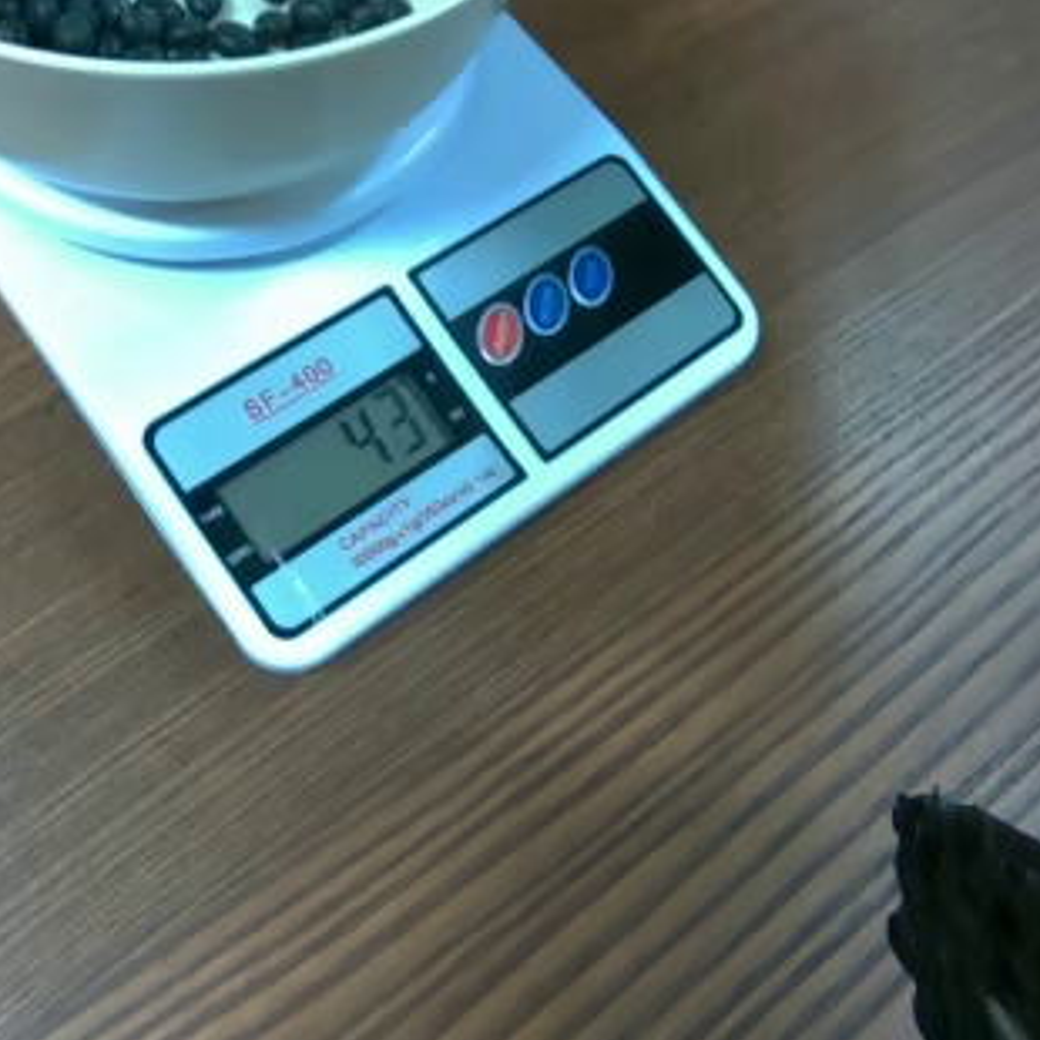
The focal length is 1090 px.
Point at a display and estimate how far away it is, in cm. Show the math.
Position in the image: (367, 444)
Edges: (242, 526), (427, 404)
Apparent span = √((427 - 242)² + (526 - 404)²) = 222 px
Physical span ≈ 5.0 cm
Depth = focal length · physical span / apparent span = 1090 · 5.0 / 222 = 24.5 cm
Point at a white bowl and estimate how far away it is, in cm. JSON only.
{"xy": [202, 129], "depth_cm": 18.7}
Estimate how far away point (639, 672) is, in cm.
25.3
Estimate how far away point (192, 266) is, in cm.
24.9
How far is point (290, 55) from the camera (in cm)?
17.3
